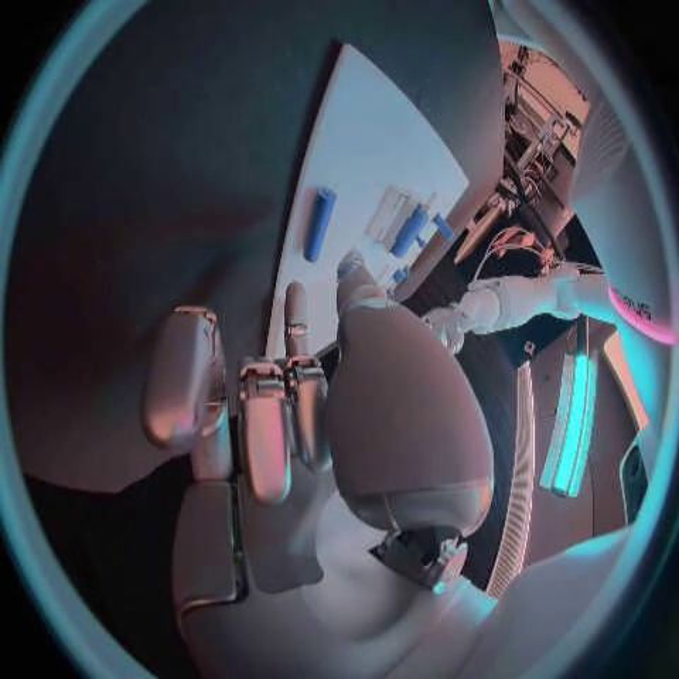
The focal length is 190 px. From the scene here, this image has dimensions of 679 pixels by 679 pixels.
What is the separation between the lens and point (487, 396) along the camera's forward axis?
4.935 feet

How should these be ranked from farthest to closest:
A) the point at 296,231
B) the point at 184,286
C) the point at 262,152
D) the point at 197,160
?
the point at 296,231 > the point at 184,286 > the point at 262,152 > the point at 197,160

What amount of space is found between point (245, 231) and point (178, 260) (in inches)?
1.84

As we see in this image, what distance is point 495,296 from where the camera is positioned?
1.197ft

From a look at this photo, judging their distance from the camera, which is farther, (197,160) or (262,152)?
(262,152)

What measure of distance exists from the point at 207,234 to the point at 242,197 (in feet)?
0.092

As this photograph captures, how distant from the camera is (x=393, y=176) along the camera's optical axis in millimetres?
156

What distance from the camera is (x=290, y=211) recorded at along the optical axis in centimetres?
12.6

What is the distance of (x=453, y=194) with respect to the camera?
27.7 centimetres

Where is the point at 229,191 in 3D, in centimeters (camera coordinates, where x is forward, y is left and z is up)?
(8.6, 6.0, 6.7)

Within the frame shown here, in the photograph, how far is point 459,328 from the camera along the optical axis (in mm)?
402

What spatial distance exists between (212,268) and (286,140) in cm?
8.3

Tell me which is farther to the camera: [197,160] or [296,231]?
[296,231]

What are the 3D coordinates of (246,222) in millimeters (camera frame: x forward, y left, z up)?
(109, 59, 62)

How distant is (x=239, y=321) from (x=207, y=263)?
75 millimetres

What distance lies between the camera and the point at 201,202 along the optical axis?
0.078 m

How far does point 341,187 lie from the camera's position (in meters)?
0.133
